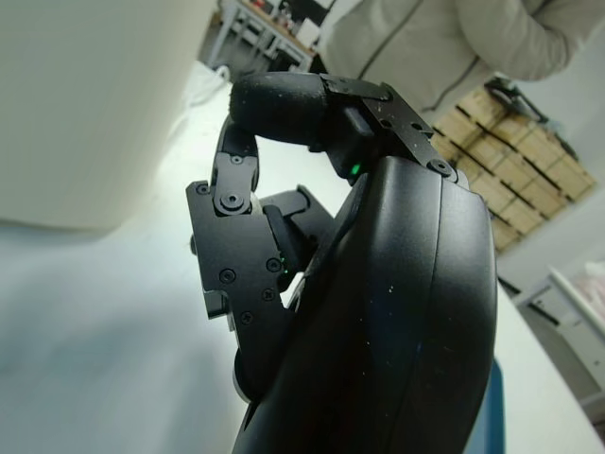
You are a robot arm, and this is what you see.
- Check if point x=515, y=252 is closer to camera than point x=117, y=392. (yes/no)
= No
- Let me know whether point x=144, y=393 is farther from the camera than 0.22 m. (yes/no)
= No
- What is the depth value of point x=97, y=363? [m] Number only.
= 0.115
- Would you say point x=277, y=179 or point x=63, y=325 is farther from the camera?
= point x=277, y=179
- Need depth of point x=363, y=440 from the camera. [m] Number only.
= 0.047
